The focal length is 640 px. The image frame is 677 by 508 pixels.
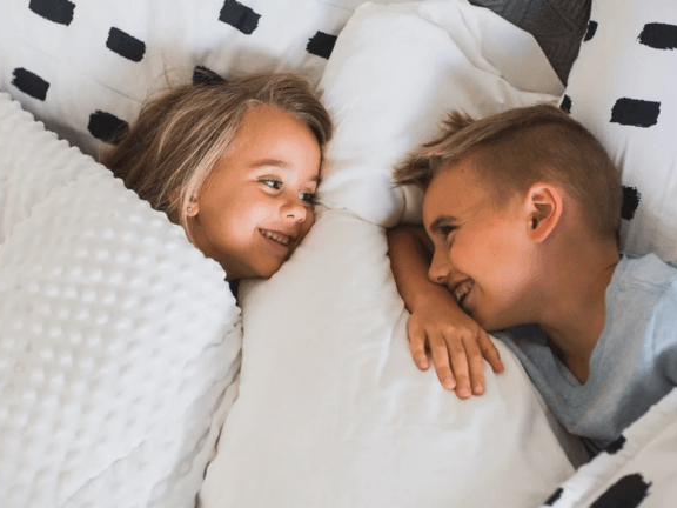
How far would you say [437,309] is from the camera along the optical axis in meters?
0.88

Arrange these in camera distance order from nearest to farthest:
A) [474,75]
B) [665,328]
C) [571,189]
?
[665,328] → [571,189] → [474,75]

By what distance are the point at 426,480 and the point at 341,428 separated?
114 millimetres

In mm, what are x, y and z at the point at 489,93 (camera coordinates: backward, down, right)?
(-1088, -277, 261)

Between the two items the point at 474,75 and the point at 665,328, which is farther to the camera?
the point at 474,75

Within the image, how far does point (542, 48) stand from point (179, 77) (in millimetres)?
677

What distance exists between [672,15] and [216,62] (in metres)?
0.77

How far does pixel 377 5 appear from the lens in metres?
1.12

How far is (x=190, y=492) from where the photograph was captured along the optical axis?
0.83 m

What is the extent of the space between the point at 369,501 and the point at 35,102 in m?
0.96

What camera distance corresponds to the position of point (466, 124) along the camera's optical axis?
101 cm

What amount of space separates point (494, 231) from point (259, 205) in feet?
1.22

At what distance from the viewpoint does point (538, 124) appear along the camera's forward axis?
968 millimetres

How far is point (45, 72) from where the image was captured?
118 centimetres

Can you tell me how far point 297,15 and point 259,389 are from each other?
27.6 inches

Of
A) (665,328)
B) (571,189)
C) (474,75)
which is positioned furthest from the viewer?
(474,75)

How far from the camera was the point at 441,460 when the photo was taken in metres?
0.72

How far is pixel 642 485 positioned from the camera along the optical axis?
0.64m

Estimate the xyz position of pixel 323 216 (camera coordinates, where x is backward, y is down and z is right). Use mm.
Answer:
(-1032, -60, -24)

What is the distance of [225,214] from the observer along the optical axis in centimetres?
104

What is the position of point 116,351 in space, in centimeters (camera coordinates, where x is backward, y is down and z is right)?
(-81, 12, -28)

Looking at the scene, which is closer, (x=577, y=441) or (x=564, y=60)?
(x=577, y=441)

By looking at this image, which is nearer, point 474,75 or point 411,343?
point 411,343
